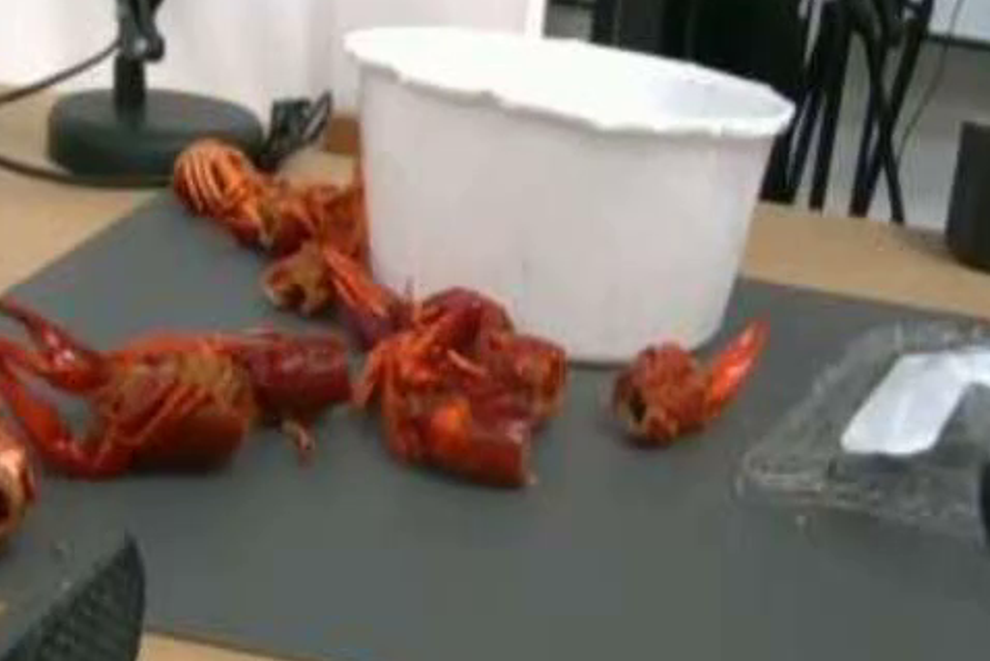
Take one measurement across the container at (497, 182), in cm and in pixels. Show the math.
Actual size ≈ 18.1 cm
Edges: (362, 153), (747, 236)
Size in pixels = sqrt((747 - 362)^2 + (236 - 153)^2) = 394 px
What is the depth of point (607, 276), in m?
0.44
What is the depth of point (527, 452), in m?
0.36
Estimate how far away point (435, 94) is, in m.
0.43
